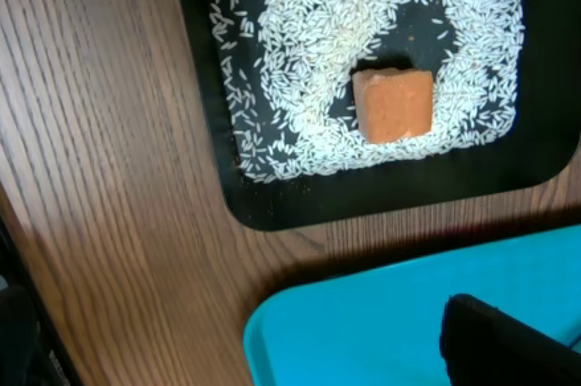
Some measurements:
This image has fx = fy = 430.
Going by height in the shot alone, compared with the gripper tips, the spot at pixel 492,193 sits higher.
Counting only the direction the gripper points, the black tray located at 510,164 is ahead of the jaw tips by 16.3 centimeters.
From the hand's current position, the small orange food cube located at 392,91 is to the right.
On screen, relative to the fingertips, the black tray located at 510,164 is higher.
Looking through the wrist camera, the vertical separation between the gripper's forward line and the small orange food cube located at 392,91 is 0.6 centimeters up.
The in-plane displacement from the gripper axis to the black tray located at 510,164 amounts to 16.6 centimeters right and 4.6 centimeters down.
